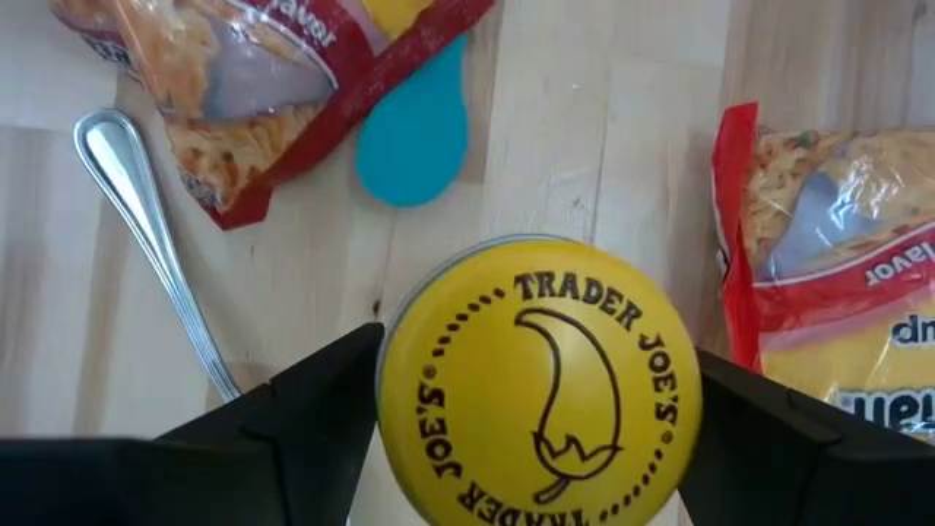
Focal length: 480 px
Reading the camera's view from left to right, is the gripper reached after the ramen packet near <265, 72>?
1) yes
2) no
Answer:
1
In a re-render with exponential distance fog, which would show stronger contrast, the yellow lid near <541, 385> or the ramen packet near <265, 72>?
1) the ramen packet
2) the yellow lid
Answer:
2
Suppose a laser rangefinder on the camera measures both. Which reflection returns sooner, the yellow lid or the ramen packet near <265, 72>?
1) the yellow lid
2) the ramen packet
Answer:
1
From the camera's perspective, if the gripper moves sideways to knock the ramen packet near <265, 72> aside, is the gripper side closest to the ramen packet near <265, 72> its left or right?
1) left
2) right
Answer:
1
